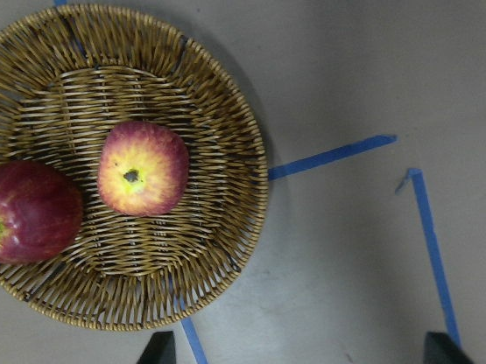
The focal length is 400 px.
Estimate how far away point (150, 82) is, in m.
0.326
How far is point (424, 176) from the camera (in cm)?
35.3
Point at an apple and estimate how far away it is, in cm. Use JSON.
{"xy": [143, 175], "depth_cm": 27.8}
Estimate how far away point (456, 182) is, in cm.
35.4
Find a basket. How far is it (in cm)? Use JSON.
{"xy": [68, 72], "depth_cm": 31.7}
